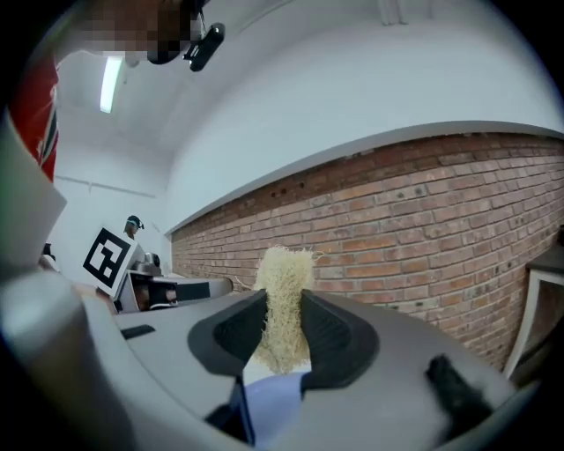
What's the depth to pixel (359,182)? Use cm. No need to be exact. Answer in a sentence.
Seen from the camera, pixel (359,182) lies at a depth of 56 cm.

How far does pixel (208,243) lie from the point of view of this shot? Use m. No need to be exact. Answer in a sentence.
Along the camera's viewing axis, pixel (208,243) is 1.19 m out.

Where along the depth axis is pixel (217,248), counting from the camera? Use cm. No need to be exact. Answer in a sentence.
In camera coordinates, pixel (217,248) has a depth of 109 cm.

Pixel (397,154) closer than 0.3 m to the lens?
no

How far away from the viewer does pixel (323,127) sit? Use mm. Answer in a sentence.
The distance from the camera to pixel (323,127) is 526 mm.

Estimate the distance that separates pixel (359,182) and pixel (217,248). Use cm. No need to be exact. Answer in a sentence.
The direct distance between pixel (359,182) and pixel (217,248) works out to 116 cm.

